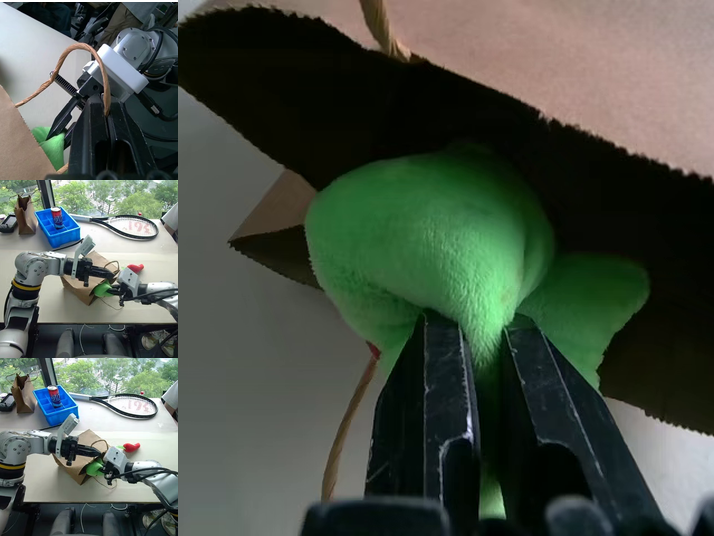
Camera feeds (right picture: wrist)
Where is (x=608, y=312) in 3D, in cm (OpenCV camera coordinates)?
(4.0, 1.1, 10.9)

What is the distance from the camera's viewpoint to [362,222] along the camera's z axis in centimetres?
8.5

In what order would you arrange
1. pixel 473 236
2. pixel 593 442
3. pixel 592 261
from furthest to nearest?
pixel 592 261, pixel 473 236, pixel 593 442

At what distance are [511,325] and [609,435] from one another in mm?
27

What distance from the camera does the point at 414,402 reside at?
2.45 inches

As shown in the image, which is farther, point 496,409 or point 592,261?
point 592,261

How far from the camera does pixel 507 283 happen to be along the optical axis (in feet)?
0.273

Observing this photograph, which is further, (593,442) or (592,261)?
(592,261)

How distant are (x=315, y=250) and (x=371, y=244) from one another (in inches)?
0.57

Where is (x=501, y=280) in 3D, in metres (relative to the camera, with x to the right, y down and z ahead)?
(0.010, 0.002, 0.082)

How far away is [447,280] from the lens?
7.8cm

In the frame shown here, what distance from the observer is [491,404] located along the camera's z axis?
0.076 m

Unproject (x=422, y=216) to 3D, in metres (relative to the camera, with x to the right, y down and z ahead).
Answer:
(-0.004, -0.010, 0.081)

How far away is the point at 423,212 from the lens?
3.22 inches

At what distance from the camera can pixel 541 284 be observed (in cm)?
10.9

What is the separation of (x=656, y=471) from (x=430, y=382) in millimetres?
116

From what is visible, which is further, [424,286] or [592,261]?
[592,261]

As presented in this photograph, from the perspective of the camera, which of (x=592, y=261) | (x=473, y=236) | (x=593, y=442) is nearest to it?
(x=593, y=442)

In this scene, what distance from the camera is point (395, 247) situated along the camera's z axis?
82mm

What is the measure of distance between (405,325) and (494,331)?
2.2 centimetres

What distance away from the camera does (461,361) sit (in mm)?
69

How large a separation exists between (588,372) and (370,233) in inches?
2.59
